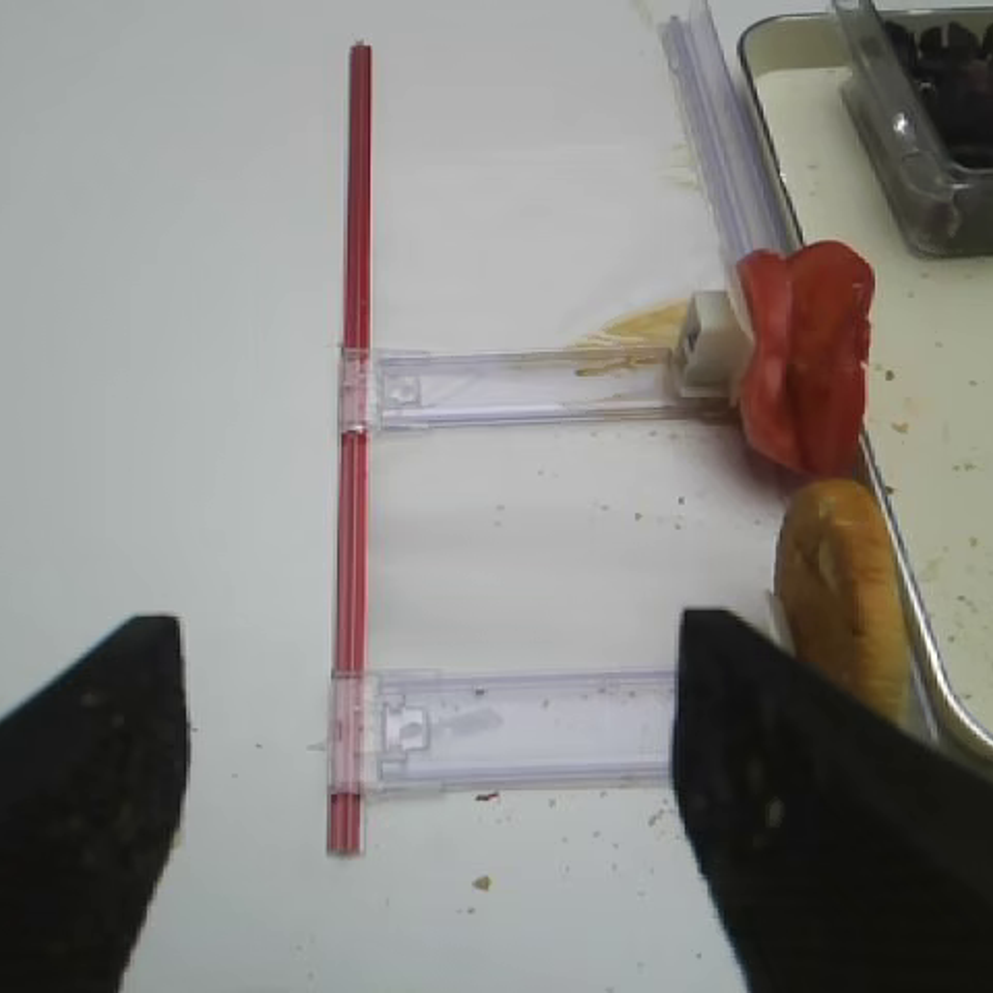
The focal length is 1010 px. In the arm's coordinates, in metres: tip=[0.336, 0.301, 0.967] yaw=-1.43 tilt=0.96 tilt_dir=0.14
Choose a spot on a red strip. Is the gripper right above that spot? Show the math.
Red strip: pixel (350, 569)
Spot straight below the gripper: (420, 950)
Error right in the picture ≈ -0.025 m
Error up in the picture ≈ 0.124 m
Picture right, in the arm's axes = (cos(yaw), sin(yaw)) = (cos(-1.43), sin(-1.43)) = (0.140, -0.990)
Picture up, in the arm's axes = (-sin(yaw), cos(yaw)) = (0.990, 0.140)
Move = error right × picture right + error up × picture up = -0.025 × (0.140, -0.990) + 0.124 × (0.990, 0.140) = (0.119, 0.042) m
New position = tip + move = (0.336, 0.301) + (0.119, 0.042) = (0.455, 0.343) m
Distance to move = √(0.119² + 0.042²) = 0.126 m
Lined up (within 0.02 m)? 0.126 ≥ 0.02, so no
